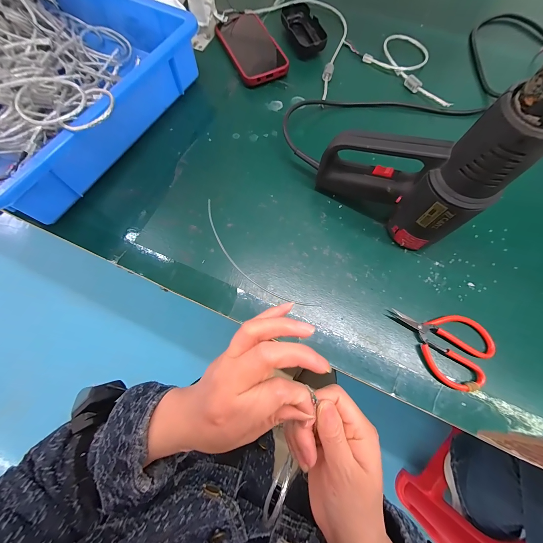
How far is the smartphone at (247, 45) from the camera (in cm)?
44.4
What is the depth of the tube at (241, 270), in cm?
33.4
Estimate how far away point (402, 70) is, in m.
0.42
